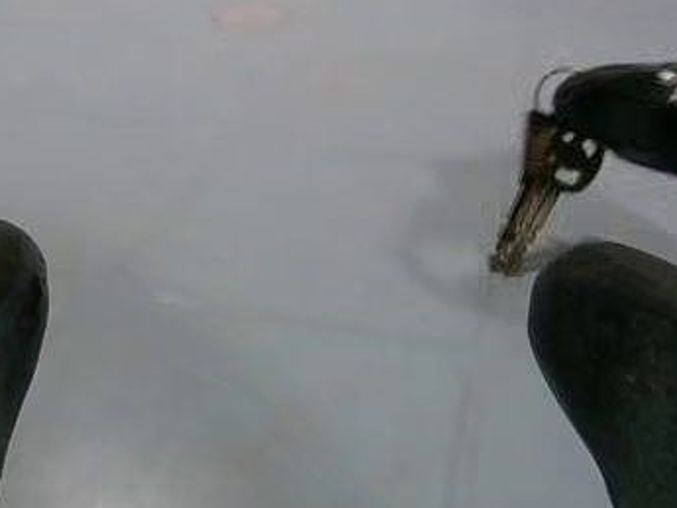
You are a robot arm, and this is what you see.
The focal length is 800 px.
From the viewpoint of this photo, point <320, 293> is 24.0 centimeters away.
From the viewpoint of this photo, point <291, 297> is 23.7 centimeters away.
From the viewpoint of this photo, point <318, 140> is 32.7 centimeters away.
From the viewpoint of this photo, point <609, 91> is 22.4 centimeters away.
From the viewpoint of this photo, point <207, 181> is 29.0 centimeters away.
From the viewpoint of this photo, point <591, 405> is 9.6 centimeters away.
